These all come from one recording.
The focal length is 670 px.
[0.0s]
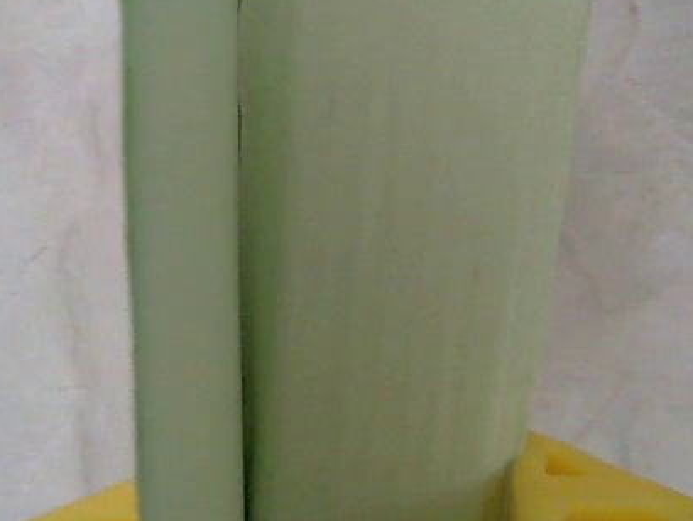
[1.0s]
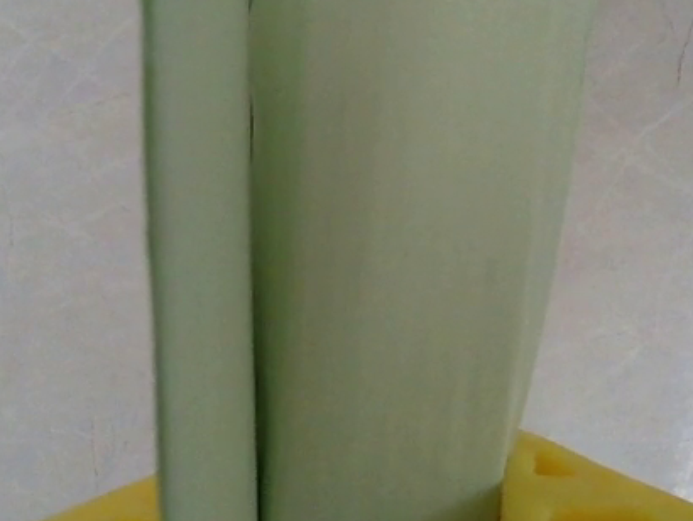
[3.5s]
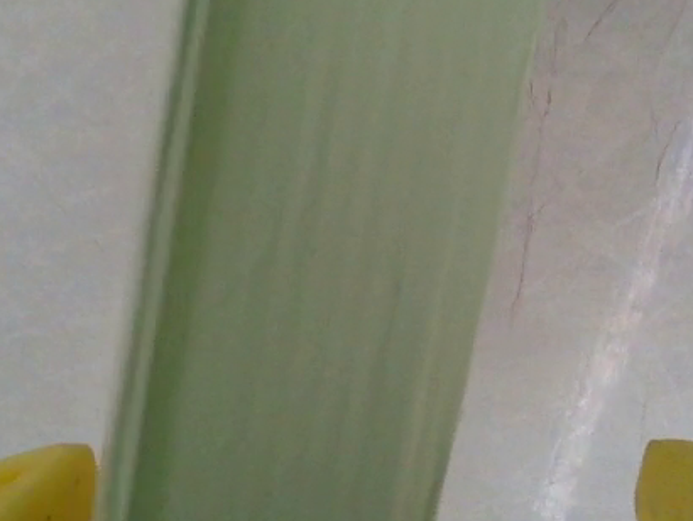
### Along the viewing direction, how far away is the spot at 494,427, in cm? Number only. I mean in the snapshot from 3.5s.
18.6

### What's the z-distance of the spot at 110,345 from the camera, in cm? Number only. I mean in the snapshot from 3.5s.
18.5

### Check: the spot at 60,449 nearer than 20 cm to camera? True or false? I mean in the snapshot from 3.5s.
true

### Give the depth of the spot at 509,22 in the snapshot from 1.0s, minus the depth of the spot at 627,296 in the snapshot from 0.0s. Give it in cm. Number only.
-12.7

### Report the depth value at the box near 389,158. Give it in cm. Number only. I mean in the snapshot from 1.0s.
6.2

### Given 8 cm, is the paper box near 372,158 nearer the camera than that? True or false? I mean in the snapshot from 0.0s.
true

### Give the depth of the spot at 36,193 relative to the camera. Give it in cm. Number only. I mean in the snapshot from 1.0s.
19.4

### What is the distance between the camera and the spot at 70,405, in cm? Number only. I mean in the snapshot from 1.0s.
19.7

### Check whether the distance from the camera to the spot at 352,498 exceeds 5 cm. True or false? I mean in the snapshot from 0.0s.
true

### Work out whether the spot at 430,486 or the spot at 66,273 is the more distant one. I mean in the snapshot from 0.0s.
spot at 66,273

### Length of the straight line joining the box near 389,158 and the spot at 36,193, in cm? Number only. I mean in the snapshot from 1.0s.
16.2

